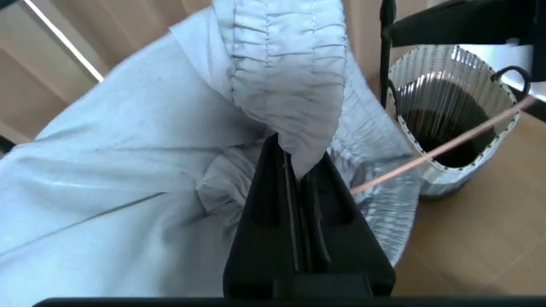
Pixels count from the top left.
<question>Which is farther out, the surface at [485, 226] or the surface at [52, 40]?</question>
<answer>the surface at [485, 226]</answer>
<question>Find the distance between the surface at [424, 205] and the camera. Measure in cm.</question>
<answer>109.2 centimetres</answer>
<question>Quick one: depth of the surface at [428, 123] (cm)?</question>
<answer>111.1 centimetres</answer>
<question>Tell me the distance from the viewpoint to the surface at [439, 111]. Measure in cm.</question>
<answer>105.2 centimetres</answer>
